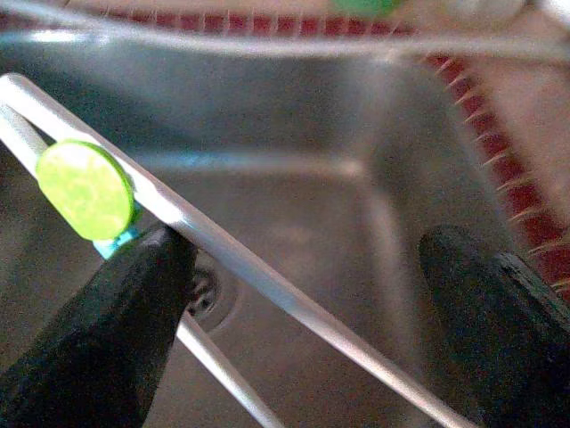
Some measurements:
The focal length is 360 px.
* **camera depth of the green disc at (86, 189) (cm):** 8.1
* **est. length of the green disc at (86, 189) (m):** 0.027
